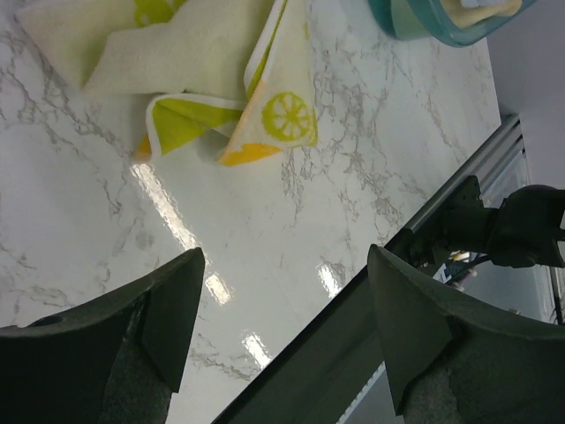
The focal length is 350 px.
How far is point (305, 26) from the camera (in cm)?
24.1
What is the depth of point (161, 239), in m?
0.26
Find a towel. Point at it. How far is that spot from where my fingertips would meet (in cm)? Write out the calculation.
Where the fingertips would meet: at (283, 256), depth ≈ 14.9 cm
Towel: at (228, 61), depth ≈ 23.2 cm
Forward = object depth − fingertip depth = 23.2 − 14.9 = 8.3 cm
Right of the fingertips ≈ -3.8 cm
Down from the fingertips ≈ -12.1 cm
Distance = √(forward² + right² + down²) = √(8.3² + (-3.8)² + (-12.1)²) = 15.2 cm
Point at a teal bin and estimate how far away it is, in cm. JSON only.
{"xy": [407, 19], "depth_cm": 37.4}
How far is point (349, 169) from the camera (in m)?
0.38
